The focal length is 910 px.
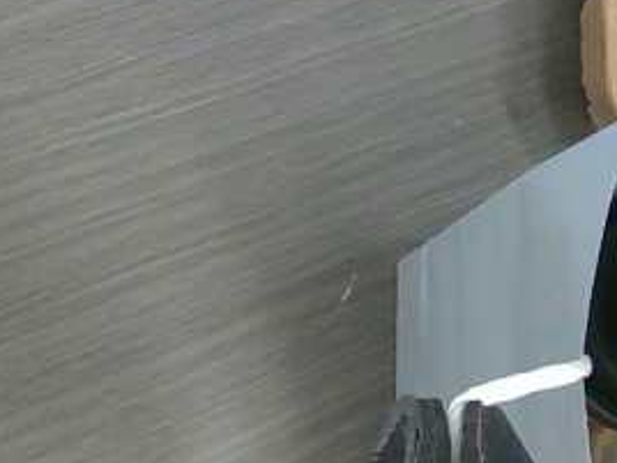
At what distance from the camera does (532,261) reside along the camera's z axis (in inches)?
9.81

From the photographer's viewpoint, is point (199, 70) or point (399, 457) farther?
point (199, 70)

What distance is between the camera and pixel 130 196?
456 mm

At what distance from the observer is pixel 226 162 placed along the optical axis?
46.6 cm

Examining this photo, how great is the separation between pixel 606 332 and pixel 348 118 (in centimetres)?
21.8

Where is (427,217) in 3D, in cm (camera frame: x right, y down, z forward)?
(6.3, -0.7, 47.6)

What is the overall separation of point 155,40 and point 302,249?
0.125 metres

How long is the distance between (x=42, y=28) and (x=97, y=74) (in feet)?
0.106

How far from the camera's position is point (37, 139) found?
0.455 m

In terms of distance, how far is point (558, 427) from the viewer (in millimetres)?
219

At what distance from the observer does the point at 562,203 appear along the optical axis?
23.1 cm

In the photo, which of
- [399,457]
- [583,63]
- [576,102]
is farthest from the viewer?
[576,102]

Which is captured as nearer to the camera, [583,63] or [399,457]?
[399,457]

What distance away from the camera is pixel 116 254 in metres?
0.450

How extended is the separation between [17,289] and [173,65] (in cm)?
13.0

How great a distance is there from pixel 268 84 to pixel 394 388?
0.547 feet

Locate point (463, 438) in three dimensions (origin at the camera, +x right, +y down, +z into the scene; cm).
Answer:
(2.1, 2.8, 12.0)

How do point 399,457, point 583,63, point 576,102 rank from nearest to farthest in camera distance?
point 399,457
point 583,63
point 576,102

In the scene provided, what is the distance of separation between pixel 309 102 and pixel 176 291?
118 mm

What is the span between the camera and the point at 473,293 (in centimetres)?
30.7

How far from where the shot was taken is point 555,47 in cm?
50.5

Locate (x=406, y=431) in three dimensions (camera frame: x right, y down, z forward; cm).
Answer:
(1.3, 2.7, 12.1)
